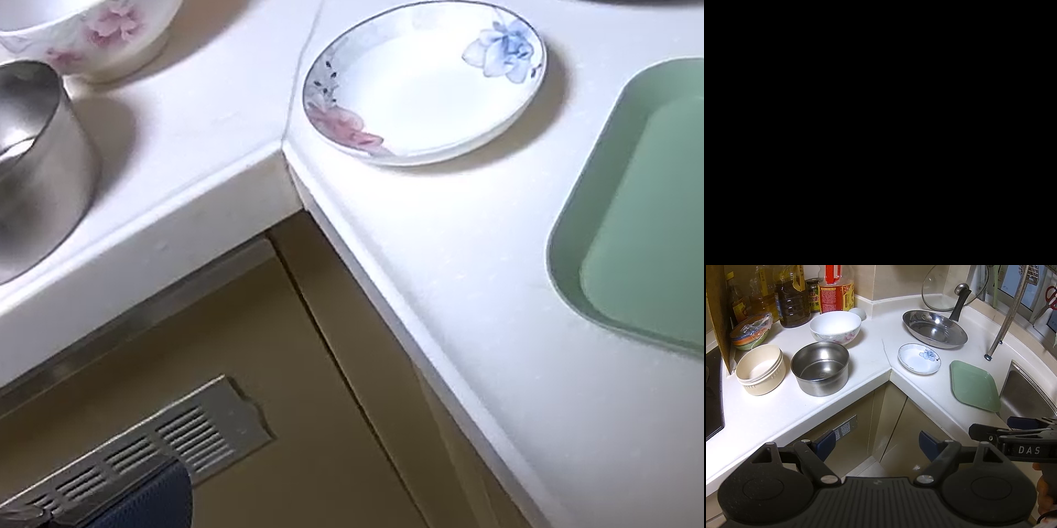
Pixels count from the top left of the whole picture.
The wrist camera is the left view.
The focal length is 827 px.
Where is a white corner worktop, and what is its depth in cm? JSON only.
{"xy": [195, 166], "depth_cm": 35.7}
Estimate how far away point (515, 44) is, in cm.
34.9
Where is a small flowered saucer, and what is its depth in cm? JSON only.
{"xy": [423, 81], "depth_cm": 36.4}
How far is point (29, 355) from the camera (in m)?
0.345
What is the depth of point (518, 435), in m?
0.249
